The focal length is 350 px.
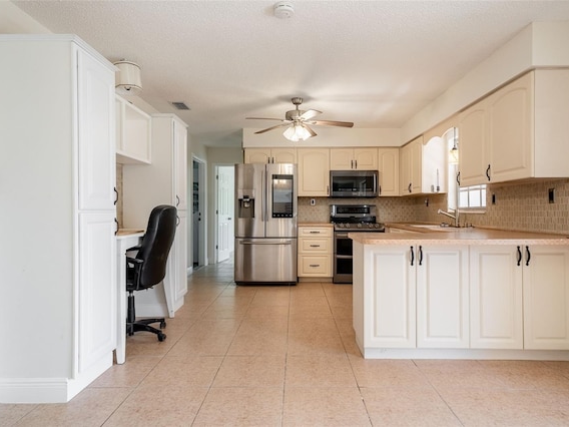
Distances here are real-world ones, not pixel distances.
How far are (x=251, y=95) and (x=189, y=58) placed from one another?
3.29ft

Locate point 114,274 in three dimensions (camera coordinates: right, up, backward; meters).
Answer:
(-1.14, -0.41, -2.39)

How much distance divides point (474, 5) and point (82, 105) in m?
2.46

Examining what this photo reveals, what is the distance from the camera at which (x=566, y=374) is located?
2.18 meters

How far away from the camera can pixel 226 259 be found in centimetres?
780

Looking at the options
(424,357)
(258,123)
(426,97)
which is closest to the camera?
(424,357)

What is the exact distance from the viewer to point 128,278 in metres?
2.75

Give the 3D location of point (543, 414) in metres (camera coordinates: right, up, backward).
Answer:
(1.33, -1.03, -1.75)

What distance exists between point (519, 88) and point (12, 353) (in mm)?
3675

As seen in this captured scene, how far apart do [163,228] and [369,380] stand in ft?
6.05

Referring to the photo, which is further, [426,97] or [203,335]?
[426,97]

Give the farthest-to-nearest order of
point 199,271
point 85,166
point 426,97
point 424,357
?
point 199,271 → point 426,97 → point 424,357 → point 85,166

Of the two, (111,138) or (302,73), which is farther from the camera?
(302,73)

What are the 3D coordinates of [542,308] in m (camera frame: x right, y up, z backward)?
(1.77, -0.65, -2.34)

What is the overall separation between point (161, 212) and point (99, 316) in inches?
33.1

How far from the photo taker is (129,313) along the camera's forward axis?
9.51ft

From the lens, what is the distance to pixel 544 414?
5.75 feet

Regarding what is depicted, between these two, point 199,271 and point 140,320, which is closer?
point 140,320

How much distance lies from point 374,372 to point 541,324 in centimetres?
122

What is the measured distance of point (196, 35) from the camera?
259 centimetres

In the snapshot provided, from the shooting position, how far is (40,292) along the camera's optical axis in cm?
197

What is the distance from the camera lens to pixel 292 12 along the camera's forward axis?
2.23 meters

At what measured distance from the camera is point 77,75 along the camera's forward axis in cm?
198
